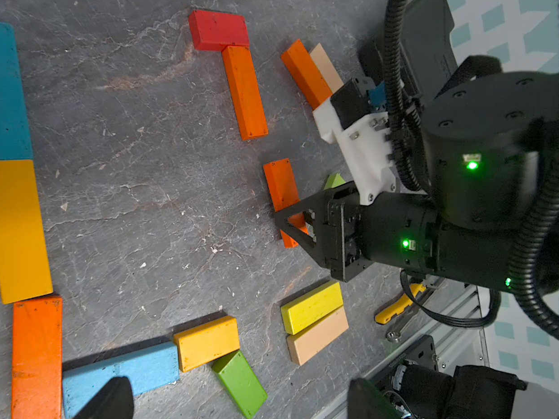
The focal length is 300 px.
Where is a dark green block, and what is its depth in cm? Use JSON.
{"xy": [240, 384], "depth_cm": 29.1}
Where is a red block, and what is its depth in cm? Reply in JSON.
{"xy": [218, 30], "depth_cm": 30.4}
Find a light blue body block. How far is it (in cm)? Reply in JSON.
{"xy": [147, 366], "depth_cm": 24.6}
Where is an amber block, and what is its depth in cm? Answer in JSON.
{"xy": [205, 343], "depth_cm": 27.4}
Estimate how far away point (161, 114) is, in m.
0.281
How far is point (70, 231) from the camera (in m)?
0.235
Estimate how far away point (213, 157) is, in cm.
30.7
